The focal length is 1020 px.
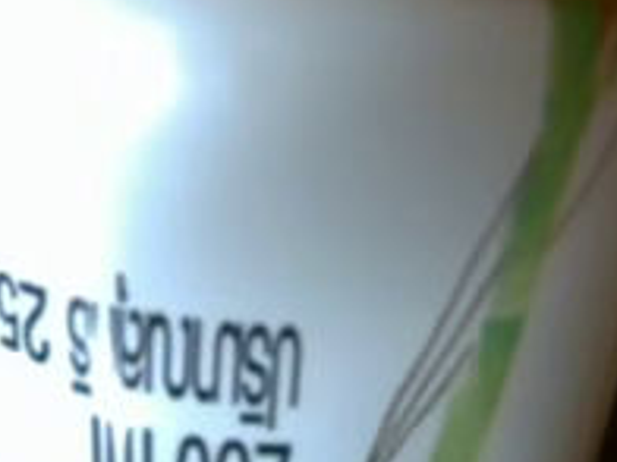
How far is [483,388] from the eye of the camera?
0.053 metres

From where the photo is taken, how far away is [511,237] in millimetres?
50

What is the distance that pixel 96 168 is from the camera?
48 millimetres

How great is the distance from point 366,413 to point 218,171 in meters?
0.015

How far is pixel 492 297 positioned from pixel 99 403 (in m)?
0.021

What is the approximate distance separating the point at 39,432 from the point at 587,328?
0.030 metres

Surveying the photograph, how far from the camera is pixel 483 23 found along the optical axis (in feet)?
0.155

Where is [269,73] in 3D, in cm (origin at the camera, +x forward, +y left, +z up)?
(4.6, 0.2, 0.7)

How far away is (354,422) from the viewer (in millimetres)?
52

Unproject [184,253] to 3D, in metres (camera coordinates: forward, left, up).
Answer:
(0.049, 0.006, -0.001)

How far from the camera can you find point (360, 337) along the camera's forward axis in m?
0.050

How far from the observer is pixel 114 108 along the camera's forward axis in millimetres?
47

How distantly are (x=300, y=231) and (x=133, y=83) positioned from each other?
0.033ft

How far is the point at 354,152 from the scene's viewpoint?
4.7 cm

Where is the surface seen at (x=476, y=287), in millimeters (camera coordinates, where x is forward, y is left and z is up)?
(51, -8, -3)

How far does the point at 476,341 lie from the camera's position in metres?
0.052

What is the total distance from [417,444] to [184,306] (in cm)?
1.4
